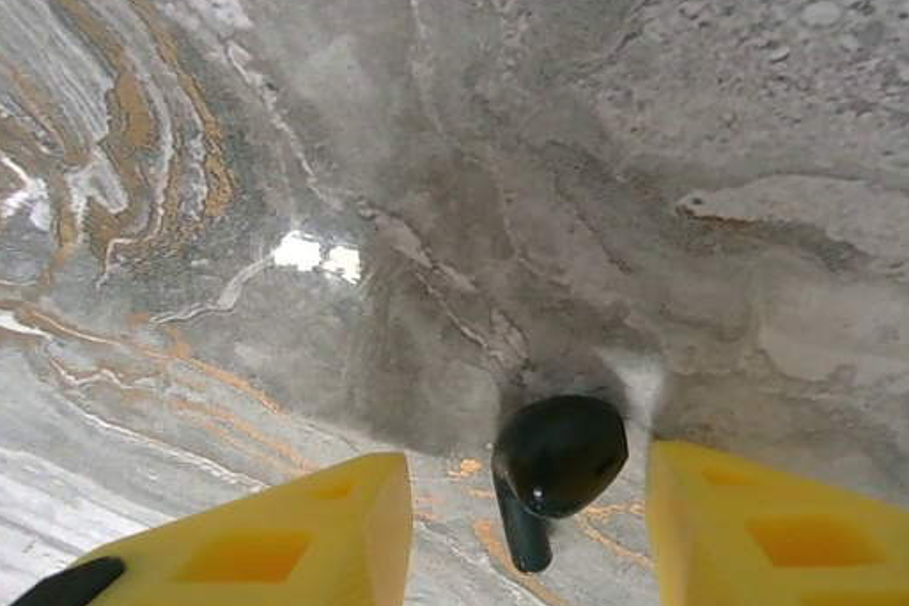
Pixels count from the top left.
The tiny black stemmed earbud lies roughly 12 mm from the fingertips.
